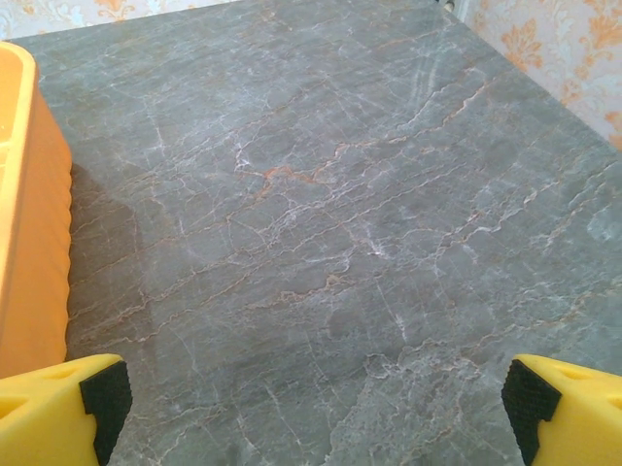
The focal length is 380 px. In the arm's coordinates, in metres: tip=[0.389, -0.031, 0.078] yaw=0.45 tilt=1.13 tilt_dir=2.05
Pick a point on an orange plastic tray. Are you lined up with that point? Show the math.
Orange plastic tray: at (35, 223)
Where the gripper would land if it went straight down: (328, 429)
Error right in the picture ≈ -0.116 m
Error up in the picture ≈ 0.067 m
Picture right, in the arm's axes = (cos(yaw), sin(yaw)) = (cos(0.45), sin(0.45)) = (0.900, 0.435)
Picture up, in the arm's axes = (-sin(yaw), cos(yaw)) = (-0.435, 0.900)
Move = error right · picture right + error up · picture up = -0.116 · (0.900, 0.435) + 0.067 · (-0.435, 0.900) = (-0.134, 0.010) m
New position = tip + move = (0.389, -0.031) + (-0.134, 0.010) = (0.255, -0.021) m
Distance to move = √((-0.134)² + 0.010²) = 0.134 m
Lined up (within 0.02 m)? 0.134 ≥ 0.02, so no
